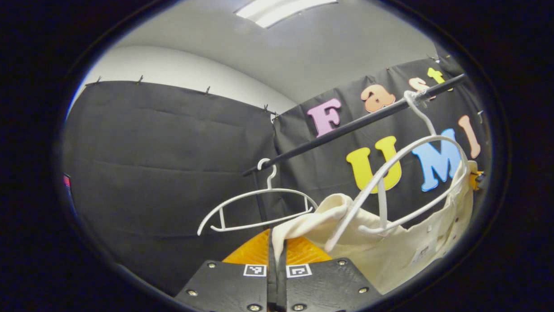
Which of pixel column 178, row 200 and pixel column 324, row 196 is at the greater distance from the camera? Tell me briefly.
Pixel column 324, row 196 is further.
Estimate the distance between the camera and pixel column 296, row 157. No need to be exact. Tell me briefly.
Estimated at 1018 millimetres.
So how far away from us is pixel column 317, row 52 in this picture? No need to be exact. Tell me briefly.
Maybe 1697 millimetres.
From pixel column 274, row 207, how far is pixel column 317, row 52? No need to be exact. Tell me briefly.
Approximately 2533 millimetres.
In this picture, how far from the camera is pixel column 318, row 72? No need to be exact. Tell me briefly.
2113 millimetres from the camera.
Pixel column 198, row 251 closer than 200 millimetres to the lens?
No.
Could you check if pixel column 274, row 207 is closer to the camera than 1000 millimetres?
Yes.
